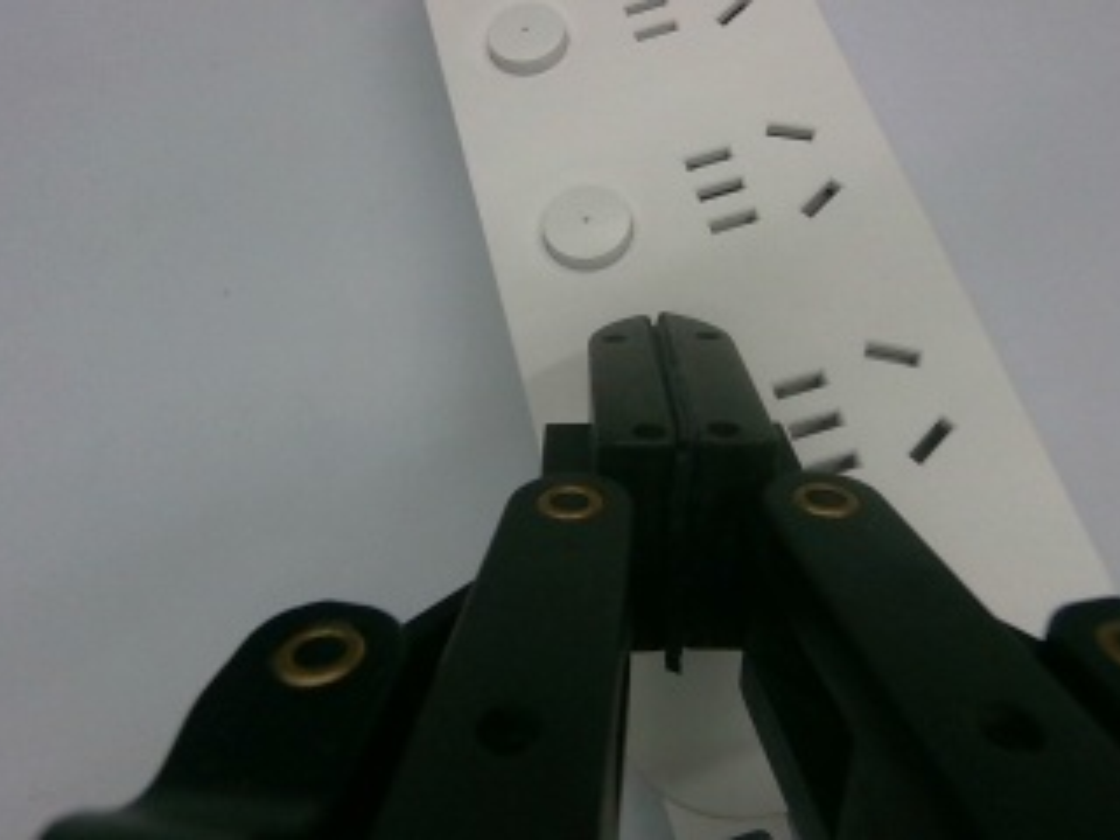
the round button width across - 1.5cm
